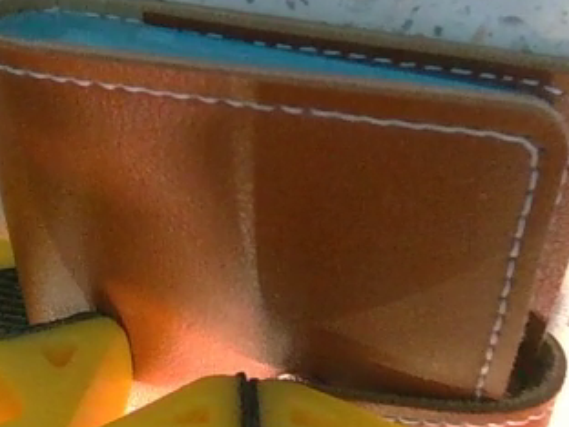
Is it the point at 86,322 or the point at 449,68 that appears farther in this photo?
the point at 86,322

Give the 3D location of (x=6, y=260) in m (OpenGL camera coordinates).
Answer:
(-0.046, -0.008, -0.116)

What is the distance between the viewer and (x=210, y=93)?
76 millimetres

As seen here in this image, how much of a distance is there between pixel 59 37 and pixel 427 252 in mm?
49

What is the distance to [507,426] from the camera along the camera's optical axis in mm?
96

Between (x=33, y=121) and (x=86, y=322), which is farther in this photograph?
(x=86, y=322)

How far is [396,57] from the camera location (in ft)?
0.276

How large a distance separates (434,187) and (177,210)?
31 millimetres

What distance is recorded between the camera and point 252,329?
0.321 feet

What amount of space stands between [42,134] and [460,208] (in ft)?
0.163

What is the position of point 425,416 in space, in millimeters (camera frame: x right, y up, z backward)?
(18, -26, -95)

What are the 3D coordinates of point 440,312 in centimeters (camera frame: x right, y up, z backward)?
(1.8, -1.1, -8.6)

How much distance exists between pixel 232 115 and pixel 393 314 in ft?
0.104

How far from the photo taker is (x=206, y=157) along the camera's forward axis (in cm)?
8.1

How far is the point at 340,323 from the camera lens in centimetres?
9.2

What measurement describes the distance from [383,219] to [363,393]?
1.15 inches

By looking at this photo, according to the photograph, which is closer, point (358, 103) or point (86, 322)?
point (358, 103)

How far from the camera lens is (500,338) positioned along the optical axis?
0.087 m

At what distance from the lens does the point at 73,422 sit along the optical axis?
0.299ft

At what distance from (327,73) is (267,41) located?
14mm

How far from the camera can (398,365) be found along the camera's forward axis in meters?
0.094
